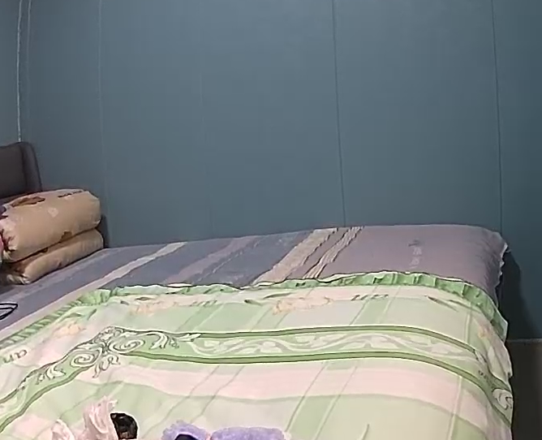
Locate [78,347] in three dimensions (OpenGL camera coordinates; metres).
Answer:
(-0.377, -0.220, -0.877)

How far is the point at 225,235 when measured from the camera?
2.143 m

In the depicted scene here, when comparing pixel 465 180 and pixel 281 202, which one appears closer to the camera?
pixel 465 180

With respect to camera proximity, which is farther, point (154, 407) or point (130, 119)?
point (130, 119)

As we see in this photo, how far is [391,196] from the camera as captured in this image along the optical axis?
1.825 m

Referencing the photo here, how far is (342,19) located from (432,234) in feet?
2.935

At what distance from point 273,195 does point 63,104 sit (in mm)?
1316

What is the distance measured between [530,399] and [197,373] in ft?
3.638

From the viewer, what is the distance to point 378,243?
1.536 meters

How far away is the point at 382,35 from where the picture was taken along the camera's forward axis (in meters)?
1.749

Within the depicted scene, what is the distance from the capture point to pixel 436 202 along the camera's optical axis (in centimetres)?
175.8

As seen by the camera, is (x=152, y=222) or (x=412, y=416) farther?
(x=152, y=222)

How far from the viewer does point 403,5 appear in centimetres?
170.0

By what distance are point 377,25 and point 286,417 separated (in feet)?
5.259

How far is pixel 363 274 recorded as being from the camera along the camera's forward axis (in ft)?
3.610

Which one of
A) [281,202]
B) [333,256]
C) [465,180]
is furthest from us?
[281,202]

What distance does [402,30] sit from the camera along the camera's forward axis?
5.633 feet

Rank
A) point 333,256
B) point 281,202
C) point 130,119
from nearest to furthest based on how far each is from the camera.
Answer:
point 333,256
point 281,202
point 130,119

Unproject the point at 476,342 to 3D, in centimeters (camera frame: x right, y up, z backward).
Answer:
(29.0, -17.4, -65.2)

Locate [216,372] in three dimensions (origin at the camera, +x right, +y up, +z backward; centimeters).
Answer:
(-8.3, -20.7, -67.6)

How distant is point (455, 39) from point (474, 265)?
0.923m

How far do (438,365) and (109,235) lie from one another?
2124mm

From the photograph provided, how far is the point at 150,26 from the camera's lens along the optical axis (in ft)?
7.069
